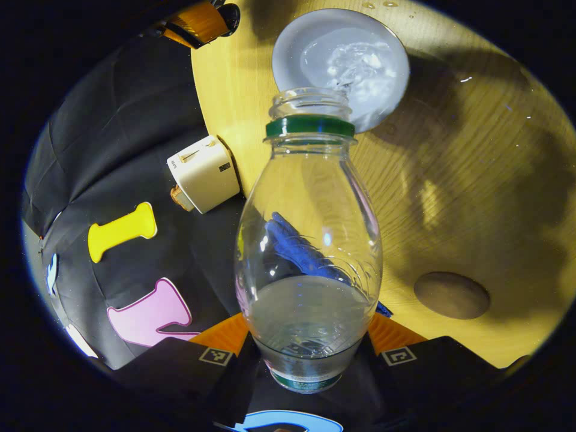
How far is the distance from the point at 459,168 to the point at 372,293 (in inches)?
3.94

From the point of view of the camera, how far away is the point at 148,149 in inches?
17.46

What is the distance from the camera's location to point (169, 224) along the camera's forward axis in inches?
17.72

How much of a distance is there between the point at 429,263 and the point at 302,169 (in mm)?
164

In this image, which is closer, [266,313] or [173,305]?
[266,313]

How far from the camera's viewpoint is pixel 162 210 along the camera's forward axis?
0.45m

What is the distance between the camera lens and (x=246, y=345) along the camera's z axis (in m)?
0.08

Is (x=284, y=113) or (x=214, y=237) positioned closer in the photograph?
(x=284, y=113)

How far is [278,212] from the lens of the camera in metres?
0.07

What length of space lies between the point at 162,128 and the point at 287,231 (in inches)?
26.19

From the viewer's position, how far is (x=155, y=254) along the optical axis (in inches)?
16.42

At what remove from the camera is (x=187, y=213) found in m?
0.48

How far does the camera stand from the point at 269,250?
70 mm

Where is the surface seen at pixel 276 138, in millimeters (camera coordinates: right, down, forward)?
(-5, -35, 70)

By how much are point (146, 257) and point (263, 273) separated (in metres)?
0.51

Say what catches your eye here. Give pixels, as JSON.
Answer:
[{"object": "teacup", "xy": [341, 66]}, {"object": "water bottle", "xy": [309, 240]}]

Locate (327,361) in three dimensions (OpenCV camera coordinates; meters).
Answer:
(0.017, 0.080, 0.066)

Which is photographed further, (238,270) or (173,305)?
(173,305)
